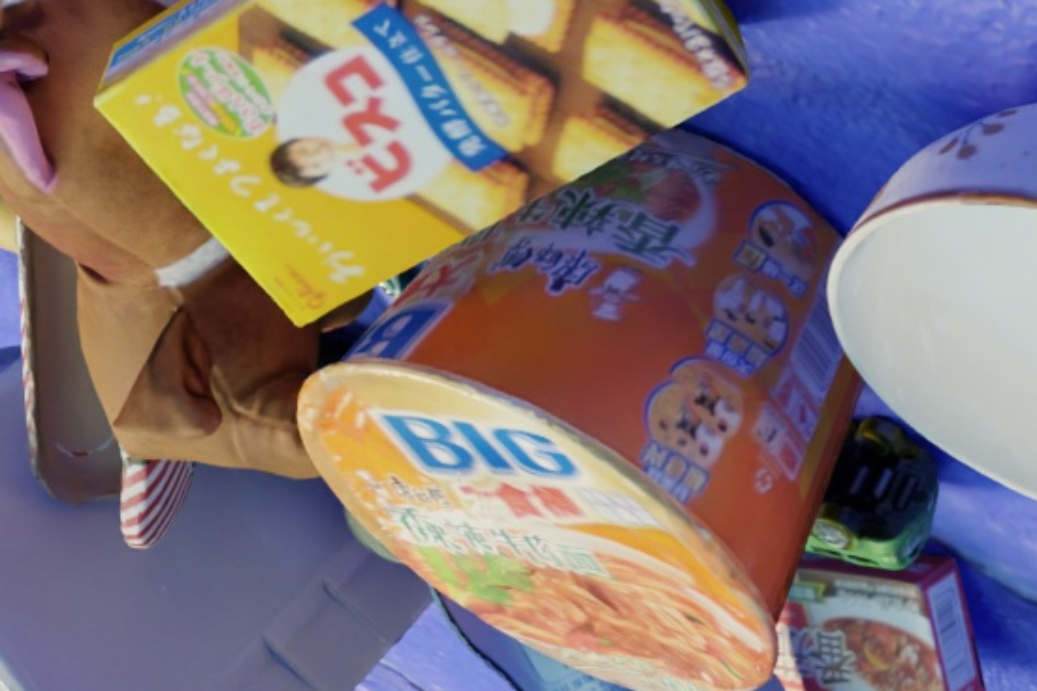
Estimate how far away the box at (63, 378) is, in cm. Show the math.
Endpoints: (19, 228), (181, 505)
Actual size ~ 12.5 cm
Size in the image = sqrt((181 - 19)**2 + (505 - 228)**2) = 321 px
Focal length ~ 1730 px
Depth = focal length * actual size / size in the image = 1730 * 12.5 / 321 = 67.4 cm
